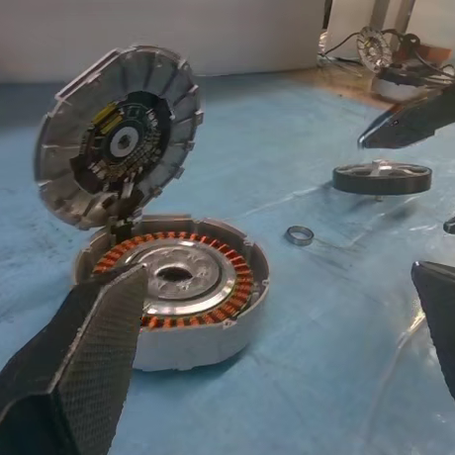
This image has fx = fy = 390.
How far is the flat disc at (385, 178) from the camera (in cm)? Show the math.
Actual size: about 7.9 cm
Endpoints: (332, 178), (431, 178)
Size in pixels = 431 - 332 = 99 px
Distance from the camera = focal length * actual size / size in pixels = 390 * 7.9 / 99 = 31.1 cm
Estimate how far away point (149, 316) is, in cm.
16.0
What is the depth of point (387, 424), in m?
0.162
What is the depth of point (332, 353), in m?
0.191
